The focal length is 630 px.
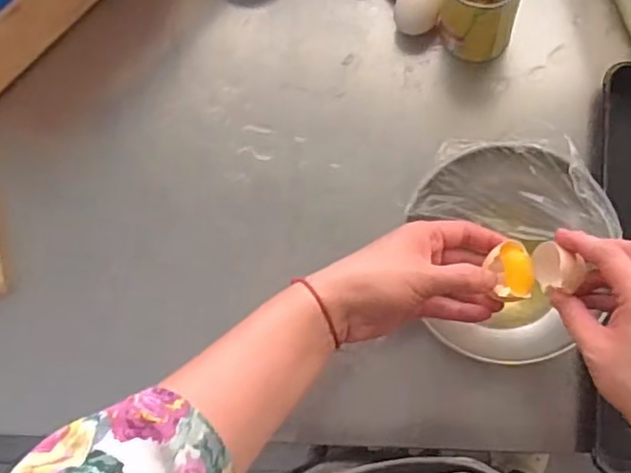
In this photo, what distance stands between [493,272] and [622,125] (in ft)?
1.11

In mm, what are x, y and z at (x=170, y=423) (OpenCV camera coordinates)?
(-77, 104, 362)

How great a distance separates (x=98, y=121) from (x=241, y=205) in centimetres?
16.9

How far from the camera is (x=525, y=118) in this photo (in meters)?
0.63

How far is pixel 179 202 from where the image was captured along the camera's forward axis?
0.66 meters

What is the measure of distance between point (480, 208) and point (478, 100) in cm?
15.3

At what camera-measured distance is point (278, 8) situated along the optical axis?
2.236 feet

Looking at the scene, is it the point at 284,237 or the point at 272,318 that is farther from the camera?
the point at 284,237

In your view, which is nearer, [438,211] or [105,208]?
[438,211]

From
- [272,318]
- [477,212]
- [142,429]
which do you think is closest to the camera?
[142,429]

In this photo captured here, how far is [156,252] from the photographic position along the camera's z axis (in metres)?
0.66

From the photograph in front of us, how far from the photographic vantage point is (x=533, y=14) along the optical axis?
643 millimetres

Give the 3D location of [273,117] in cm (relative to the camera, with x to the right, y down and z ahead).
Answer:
(-3.6, -11.7, 66.2)

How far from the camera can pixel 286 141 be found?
0.66m

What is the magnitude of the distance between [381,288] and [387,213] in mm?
235

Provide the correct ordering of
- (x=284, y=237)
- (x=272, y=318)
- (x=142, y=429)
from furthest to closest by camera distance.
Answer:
(x=284, y=237)
(x=272, y=318)
(x=142, y=429)

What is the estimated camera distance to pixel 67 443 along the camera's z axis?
35.7 centimetres

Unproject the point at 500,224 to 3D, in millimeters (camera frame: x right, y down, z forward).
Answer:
(165, -11, 544)

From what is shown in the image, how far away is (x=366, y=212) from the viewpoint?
2.096 ft

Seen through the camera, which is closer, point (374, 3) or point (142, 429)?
point (142, 429)

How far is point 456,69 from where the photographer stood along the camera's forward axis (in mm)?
649

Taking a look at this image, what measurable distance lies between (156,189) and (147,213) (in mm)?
25

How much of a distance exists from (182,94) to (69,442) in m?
0.41
